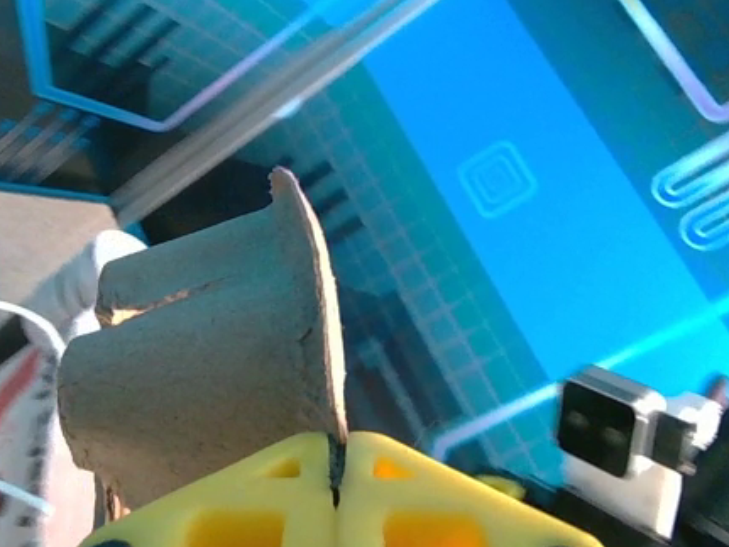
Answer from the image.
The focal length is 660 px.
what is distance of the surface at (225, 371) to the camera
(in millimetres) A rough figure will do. about 117 millimeters
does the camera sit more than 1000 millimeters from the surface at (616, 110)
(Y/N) N
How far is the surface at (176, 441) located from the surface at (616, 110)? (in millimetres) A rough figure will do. about 733 millimeters
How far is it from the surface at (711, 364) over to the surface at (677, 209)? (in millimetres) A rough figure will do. about 169 millimeters
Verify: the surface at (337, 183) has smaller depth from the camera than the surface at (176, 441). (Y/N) N
